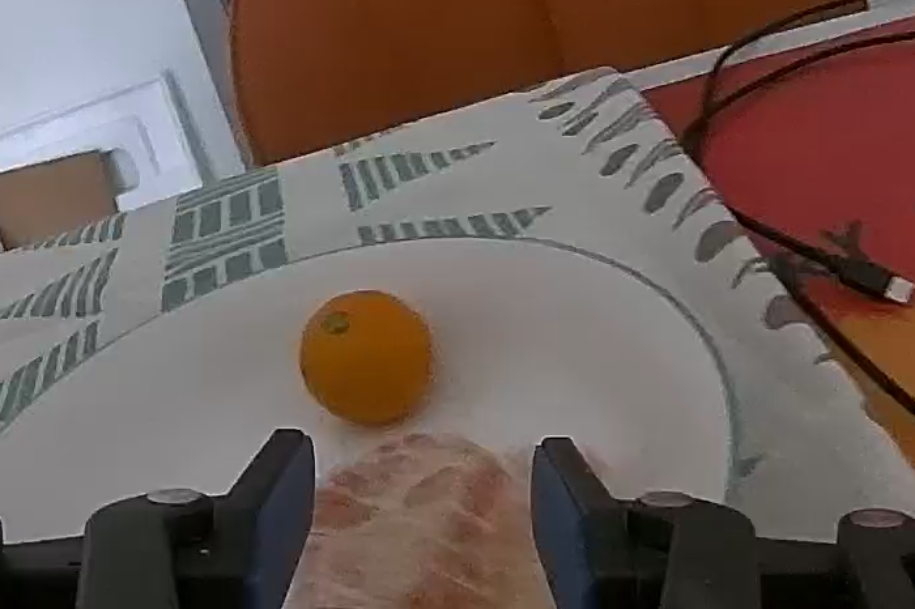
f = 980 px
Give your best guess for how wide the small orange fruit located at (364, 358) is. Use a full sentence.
Side to side, the width of the small orange fruit located at (364, 358) is about 37 mm.
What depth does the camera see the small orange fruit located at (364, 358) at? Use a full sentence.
Looking through the camera, the small orange fruit located at (364, 358) is about 263 mm away.
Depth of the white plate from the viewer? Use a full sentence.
Measured from the camera, the white plate is 255 mm away.
